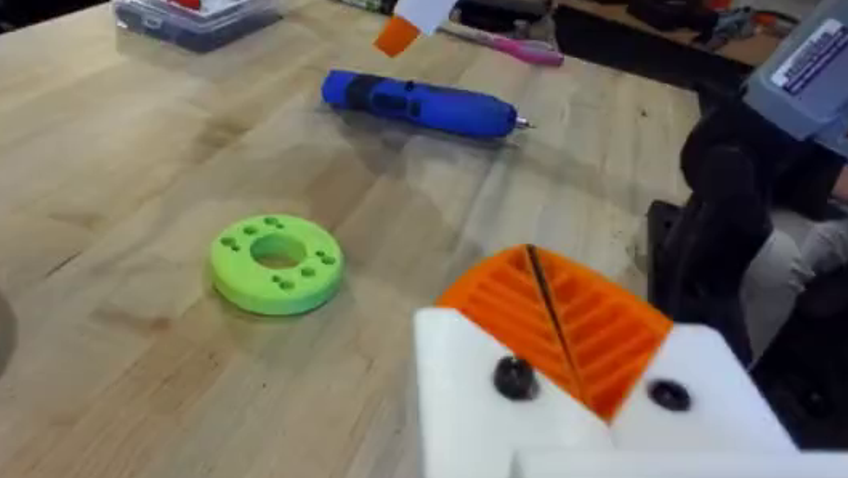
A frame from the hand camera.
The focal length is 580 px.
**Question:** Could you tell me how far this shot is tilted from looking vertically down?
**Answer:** 54 deg

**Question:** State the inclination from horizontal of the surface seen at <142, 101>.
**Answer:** 0 deg

